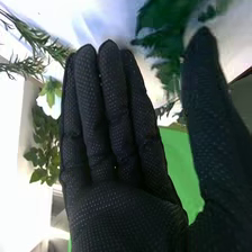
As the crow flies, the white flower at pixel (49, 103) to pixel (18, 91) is 3.12 m.
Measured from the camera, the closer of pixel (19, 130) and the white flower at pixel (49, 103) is the white flower at pixel (49, 103).
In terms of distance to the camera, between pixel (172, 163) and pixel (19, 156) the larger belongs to pixel (19, 156).
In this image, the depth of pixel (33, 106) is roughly 2.75 m.
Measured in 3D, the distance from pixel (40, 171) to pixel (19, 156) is 0.40 m.
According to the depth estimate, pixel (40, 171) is 2.74 m from the camera.
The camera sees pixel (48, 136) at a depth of 2.82 m.
